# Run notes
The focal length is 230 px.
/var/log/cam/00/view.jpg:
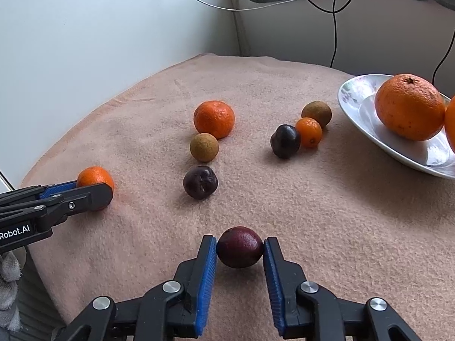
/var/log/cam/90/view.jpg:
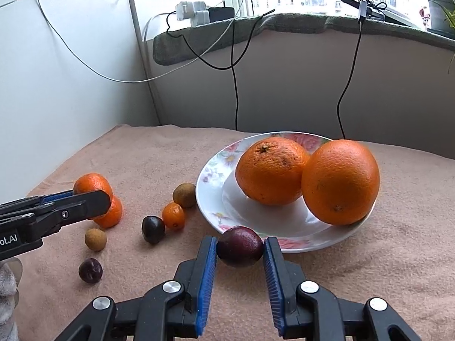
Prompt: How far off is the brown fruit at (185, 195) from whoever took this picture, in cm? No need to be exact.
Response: 24 cm.

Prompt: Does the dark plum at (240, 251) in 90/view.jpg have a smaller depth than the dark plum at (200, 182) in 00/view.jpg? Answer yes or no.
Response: Yes.

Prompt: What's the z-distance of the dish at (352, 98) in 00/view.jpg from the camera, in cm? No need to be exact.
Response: 20 cm.

